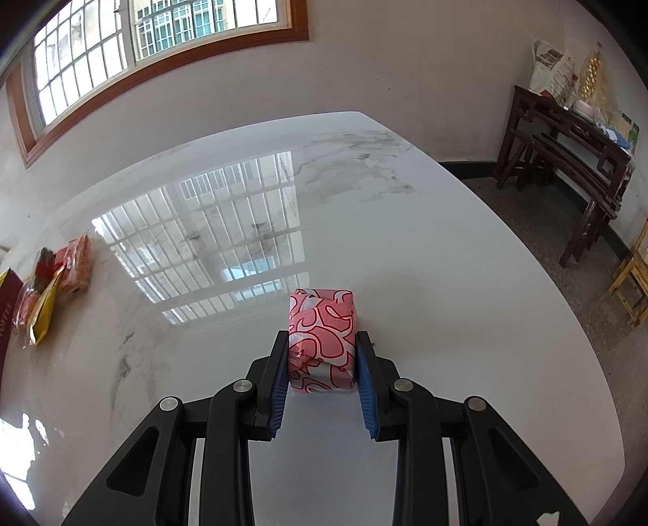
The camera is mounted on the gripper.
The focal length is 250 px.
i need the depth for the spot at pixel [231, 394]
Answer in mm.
72 mm from the camera.
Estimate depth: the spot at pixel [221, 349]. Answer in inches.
5.2 in or so.
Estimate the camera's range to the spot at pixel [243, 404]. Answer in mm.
It's about 71 mm away.
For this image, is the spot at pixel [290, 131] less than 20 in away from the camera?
yes
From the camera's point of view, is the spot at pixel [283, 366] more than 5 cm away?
yes
